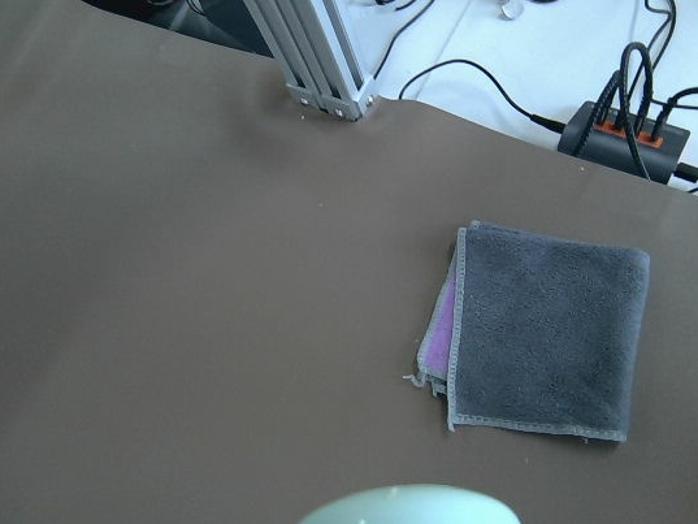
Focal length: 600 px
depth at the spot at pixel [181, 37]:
57.0 cm
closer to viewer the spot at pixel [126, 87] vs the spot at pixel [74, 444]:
the spot at pixel [74, 444]
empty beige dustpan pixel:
not found
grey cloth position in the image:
[550, 328]
